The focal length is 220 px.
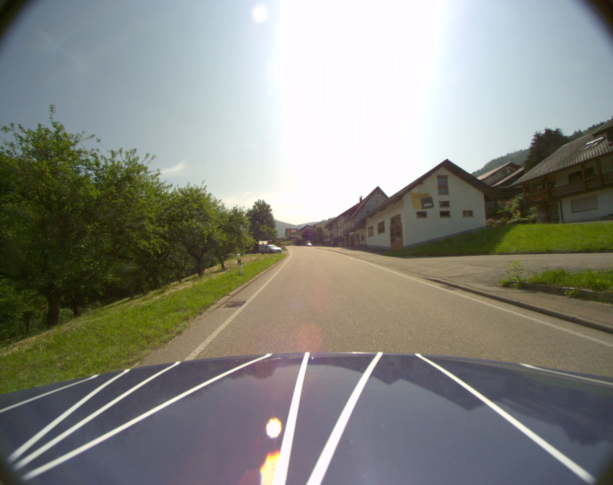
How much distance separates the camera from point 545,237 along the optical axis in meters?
13.4

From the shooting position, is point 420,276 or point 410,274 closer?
point 420,276

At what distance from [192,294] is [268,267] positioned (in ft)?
24.2

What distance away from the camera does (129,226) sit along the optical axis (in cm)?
825

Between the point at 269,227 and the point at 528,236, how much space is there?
2777 inches

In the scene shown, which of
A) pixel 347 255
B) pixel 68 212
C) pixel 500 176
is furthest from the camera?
pixel 500 176

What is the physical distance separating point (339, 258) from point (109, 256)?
1685 centimetres

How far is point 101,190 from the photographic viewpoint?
7079 mm

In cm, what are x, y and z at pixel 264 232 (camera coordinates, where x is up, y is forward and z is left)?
(417, 7538, 1527)

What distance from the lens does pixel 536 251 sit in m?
12.0

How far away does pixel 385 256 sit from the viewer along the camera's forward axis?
2035cm

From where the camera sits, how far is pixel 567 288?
5297 millimetres

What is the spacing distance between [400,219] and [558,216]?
17376 millimetres

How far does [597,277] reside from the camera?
208 inches

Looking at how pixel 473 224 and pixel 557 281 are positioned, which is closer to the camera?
pixel 557 281

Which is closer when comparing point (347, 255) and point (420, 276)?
point (420, 276)

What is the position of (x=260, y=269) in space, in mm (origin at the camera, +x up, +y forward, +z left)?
(-1429, 12446, 2756)

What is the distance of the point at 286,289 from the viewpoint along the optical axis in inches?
310

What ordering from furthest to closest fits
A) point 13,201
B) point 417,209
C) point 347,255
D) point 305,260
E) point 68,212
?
point 347,255 → point 417,209 → point 305,260 → point 13,201 → point 68,212

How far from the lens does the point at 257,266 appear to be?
45.1 feet

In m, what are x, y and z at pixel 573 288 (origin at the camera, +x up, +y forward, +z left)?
(-1.06, 5.24, -6.46)

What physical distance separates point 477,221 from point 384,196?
25.7 metres

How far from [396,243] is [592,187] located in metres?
17.7
